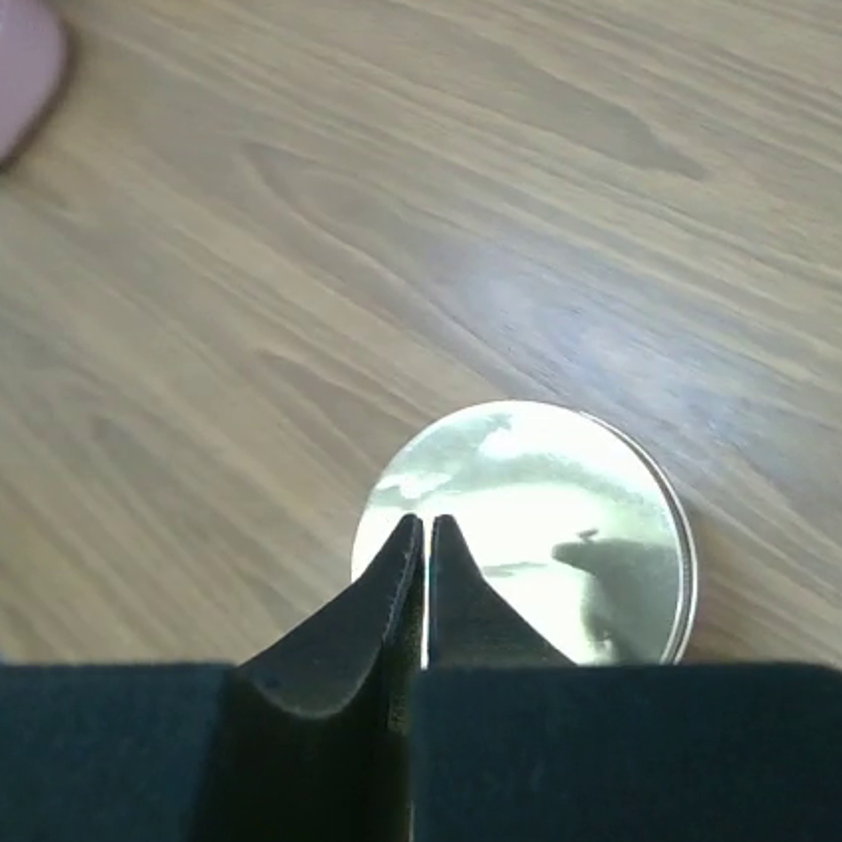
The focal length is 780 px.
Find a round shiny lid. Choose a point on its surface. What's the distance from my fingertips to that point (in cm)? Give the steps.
Where the fingertips would meet: at (426, 534), depth ≈ 14.9 cm
Round shiny lid: at (568, 517), depth ≈ 17.5 cm
Forward = object depth - fingertip depth = 17.5 - 14.9 = 2.6 cm
Right of the fingertips ≈ 3.1 cm
Down from the fingertips ≈ 0.0 cm
Straight-line distance = √(forward² + right² + down²) = √(2.6² + 3.1² + 0.0²) = 4.0 cm
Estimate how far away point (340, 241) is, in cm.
30.5
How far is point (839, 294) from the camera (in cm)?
22.8
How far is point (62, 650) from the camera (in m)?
0.33
